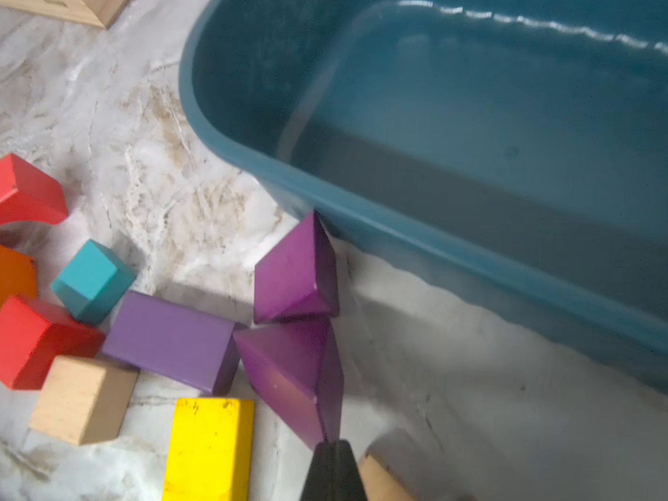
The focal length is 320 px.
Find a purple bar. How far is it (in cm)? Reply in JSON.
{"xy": [166, 338], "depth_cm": 14.3}
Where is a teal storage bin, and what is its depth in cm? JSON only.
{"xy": [552, 147], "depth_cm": 14.5}
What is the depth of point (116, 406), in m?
0.146
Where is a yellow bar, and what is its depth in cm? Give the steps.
Location: (207, 473)
Edge pixels: (165, 479), (248, 486)
Apparent span = √((248 − 165)² + (486 − 479)²) = 83 px
Real span ≈ 3.2 cm
Depth = focal length × real span / apparent span = 320 × 3.2 / 83 = 12.3 cm
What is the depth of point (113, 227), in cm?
18.7
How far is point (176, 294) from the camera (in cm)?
16.5
